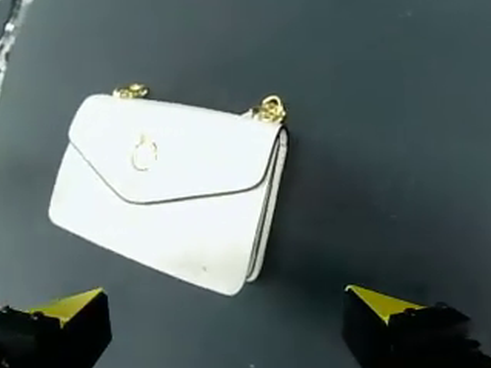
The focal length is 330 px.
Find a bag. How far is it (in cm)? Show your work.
Position in the image: (173, 187)
Edge pixels: (147, 264), (189, 107)
Size in pixels = sqrt((189 - 147)^2 + (264 - 107)^2) = 163 px
Actual size ≈ 13.1 cm
Depth = focal length * actual size / size in pixels = 330 * 13.1 / 163 = 26.5 cm
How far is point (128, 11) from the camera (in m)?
0.398
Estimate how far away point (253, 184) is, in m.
0.225
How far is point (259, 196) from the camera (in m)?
0.225
